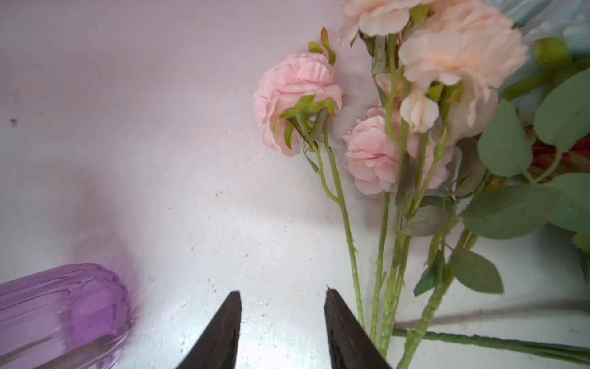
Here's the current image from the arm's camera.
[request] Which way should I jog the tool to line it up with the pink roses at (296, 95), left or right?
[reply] In the photo, the pink roses at (296, 95) is found to the right of the gripper.
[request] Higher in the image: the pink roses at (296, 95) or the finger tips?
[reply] The pink roses at (296, 95) is higher in the image.
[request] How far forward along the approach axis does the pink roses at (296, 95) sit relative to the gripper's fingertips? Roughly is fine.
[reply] The along-axis distance from the fingertips to the pink roses at (296, 95) works out to 10 cm.
